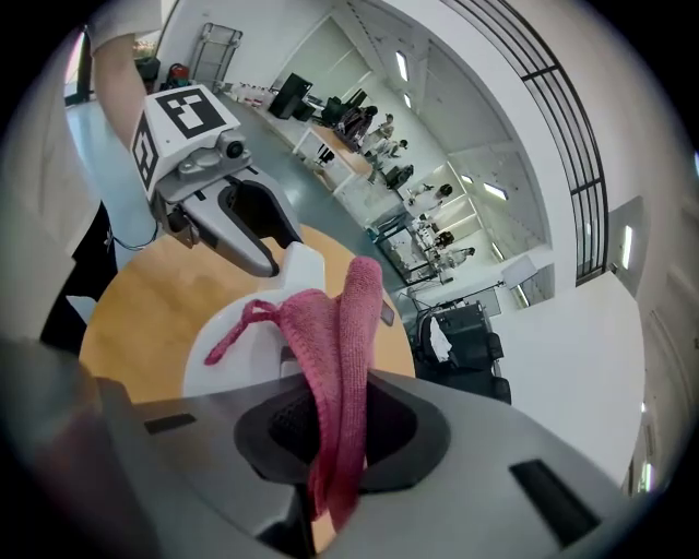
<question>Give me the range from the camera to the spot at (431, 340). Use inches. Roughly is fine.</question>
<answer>Around 66 in.</answer>
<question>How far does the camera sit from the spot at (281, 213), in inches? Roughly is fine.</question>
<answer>I'd say 6 in.</answer>
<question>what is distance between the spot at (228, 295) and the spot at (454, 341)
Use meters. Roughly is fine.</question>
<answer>My estimate is 2.50 m.</answer>
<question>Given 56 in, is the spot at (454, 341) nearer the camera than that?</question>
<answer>nope</answer>
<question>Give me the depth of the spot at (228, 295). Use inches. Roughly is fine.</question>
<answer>The depth is 12 in.</answer>
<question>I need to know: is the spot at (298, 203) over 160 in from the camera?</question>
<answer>nope</answer>
